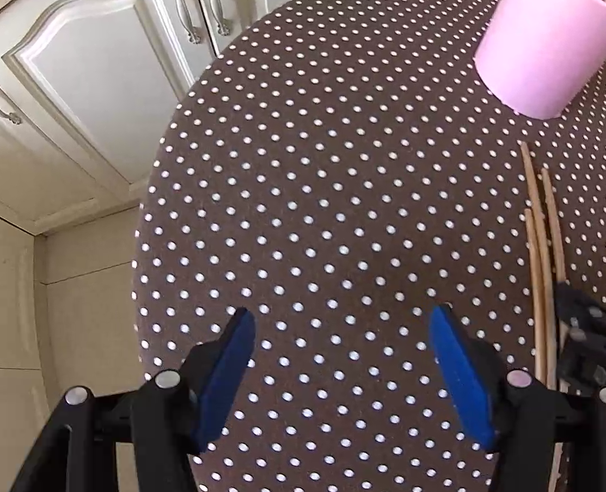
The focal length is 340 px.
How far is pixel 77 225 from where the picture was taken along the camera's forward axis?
96.3 centimetres

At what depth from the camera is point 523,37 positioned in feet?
0.460

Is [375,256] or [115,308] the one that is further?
[115,308]

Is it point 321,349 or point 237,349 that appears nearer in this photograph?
point 237,349

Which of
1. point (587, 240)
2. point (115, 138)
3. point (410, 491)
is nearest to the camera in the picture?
point (410, 491)

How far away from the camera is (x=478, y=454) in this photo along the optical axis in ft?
0.439

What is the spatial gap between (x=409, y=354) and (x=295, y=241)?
0.080 meters

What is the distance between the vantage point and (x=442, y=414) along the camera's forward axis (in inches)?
5.60

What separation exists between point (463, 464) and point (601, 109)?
0.299 metres

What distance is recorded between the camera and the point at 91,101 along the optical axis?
49.3 centimetres

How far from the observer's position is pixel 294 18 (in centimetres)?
21.6

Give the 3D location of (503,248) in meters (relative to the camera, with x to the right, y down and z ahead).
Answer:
(0.110, 0.003, 0.162)

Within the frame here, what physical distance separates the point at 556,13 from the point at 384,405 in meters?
0.231

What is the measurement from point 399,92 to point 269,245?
126mm

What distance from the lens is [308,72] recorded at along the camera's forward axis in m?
0.199

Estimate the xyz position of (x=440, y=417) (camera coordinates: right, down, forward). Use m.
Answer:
(0.066, 0.088, 0.142)

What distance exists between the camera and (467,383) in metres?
0.078
